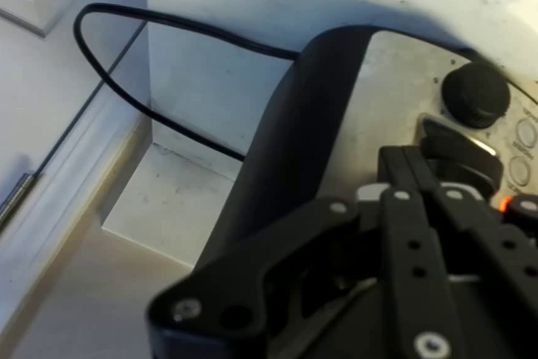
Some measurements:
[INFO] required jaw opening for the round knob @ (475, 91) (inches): 1.1
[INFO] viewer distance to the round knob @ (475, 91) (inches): 7.3
